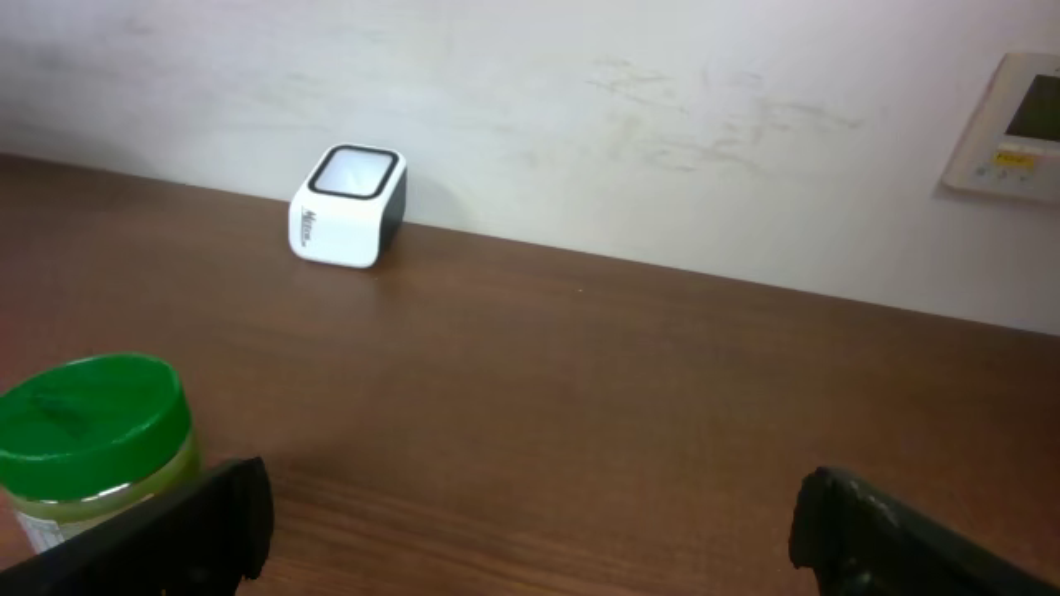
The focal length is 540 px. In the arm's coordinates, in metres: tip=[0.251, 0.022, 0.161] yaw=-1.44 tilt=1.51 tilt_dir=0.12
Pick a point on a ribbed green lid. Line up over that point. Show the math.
Ribbed green lid: pixel (96, 416)
Where the gripper would land: below the picture
Offset right in the picture ≈ -0.166 m
Offset up in the picture ≈ 0.100 m
Picture right, in the arm's axes = (cos(yaw), sin(yaw)) = (cos(-1.44), sin(-1.44)) = (0.130, -0.991)
Picture up, in the arm's axes = (-sin(yaw), cos(yaw)) = (0.991, 0.130)
Move = offset right × picture right + offset up × picture up = -0.166 × (0.130, -0.991) + 0.100 × (0.991, 0.130) = (0.078, 0.178) m
New position = tip + move = (0.251, 0.022) + (0.078, 0.178) = (0.329, 0.200) m
Distance to move = √(0.078² + 0.178²) = 0.194 m
Lined up already (within 0.02 m)? 0.194 ≥ 0.02, so no
